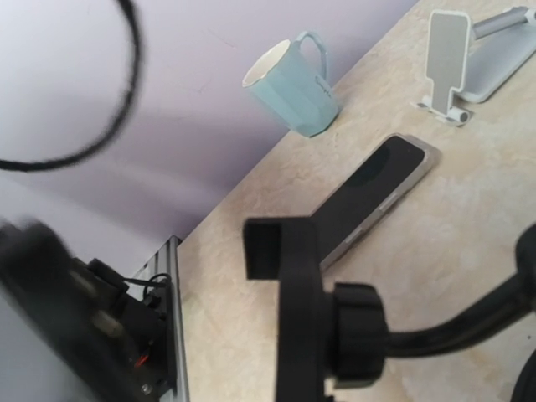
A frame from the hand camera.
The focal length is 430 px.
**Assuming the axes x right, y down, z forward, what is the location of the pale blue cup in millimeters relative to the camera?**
(35, -130, 498)

